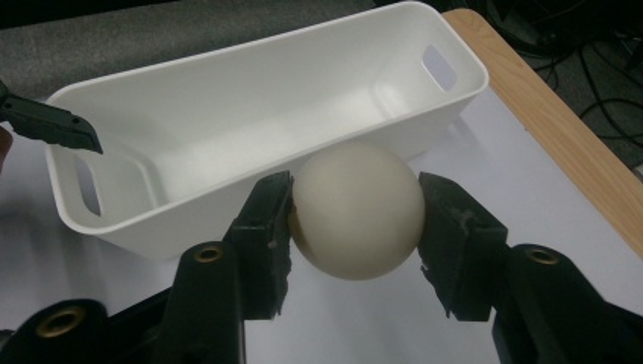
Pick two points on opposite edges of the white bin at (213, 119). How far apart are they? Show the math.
True span ~ 27.0 cm
Opposite edges: (54, 187), (486, 79)
Apparent span = sqrt((486 - 54)**2 + (187 - 79)**2) = 445 px
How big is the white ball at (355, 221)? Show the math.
True span ~ 3.7 cm
Opposite edges: (349, 277), (365, 145)
Apparent span = sqrt((365 - 349)**2 + (277 - 145)**2) = 133 px
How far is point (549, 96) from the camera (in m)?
0.393
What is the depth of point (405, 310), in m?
0.250
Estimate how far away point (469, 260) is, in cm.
7.2
